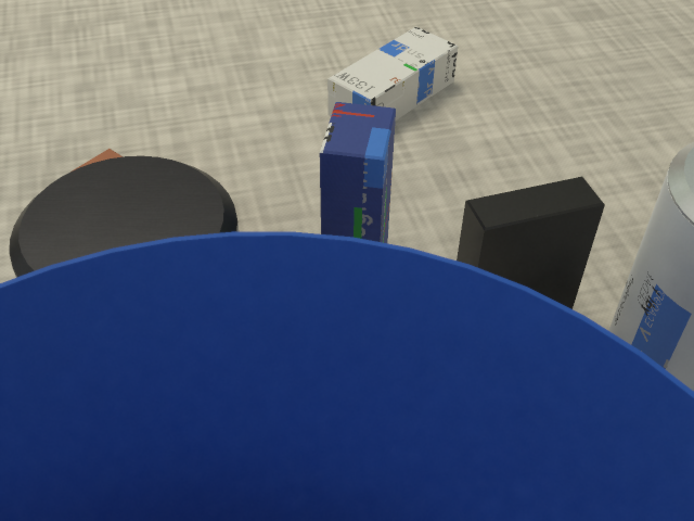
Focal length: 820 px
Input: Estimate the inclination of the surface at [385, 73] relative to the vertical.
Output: 90 deg.
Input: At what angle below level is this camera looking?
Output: 46 deg.
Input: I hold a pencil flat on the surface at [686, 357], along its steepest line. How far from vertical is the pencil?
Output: 0 deg.
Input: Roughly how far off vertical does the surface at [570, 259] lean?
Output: 0 deg.
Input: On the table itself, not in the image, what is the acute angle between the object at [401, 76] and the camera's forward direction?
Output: 42 deg.
